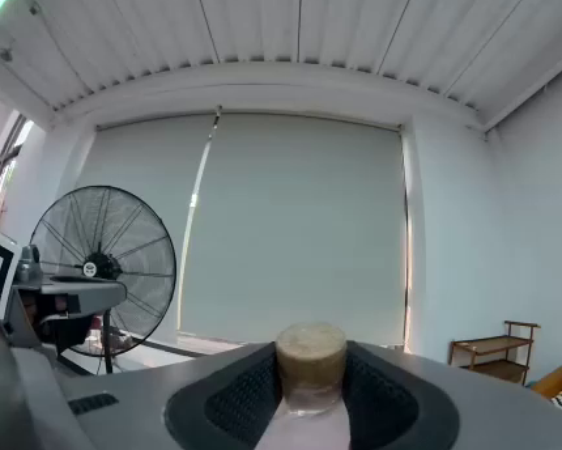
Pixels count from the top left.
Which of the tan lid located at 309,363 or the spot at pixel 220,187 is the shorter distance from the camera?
tan lid located at 309,363
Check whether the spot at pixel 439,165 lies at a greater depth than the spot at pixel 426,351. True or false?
true
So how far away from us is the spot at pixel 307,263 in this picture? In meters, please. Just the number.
1.41
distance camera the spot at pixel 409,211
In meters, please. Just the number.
1.44
